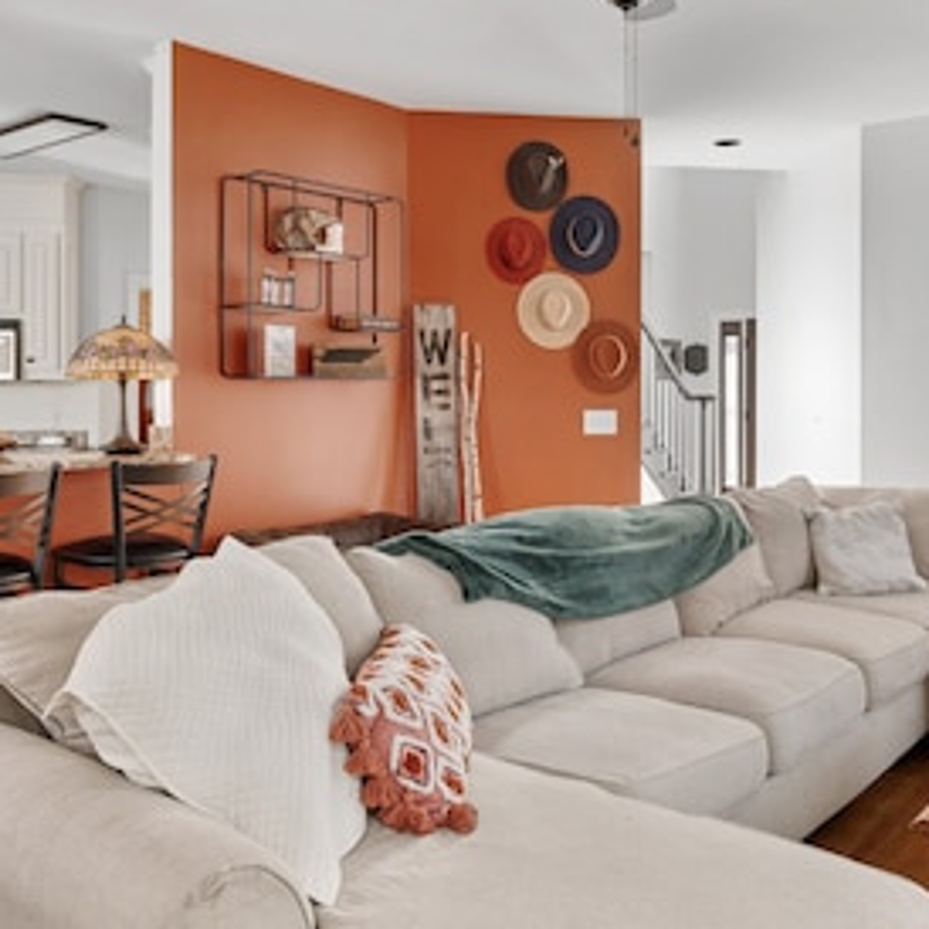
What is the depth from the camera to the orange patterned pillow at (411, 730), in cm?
190.2
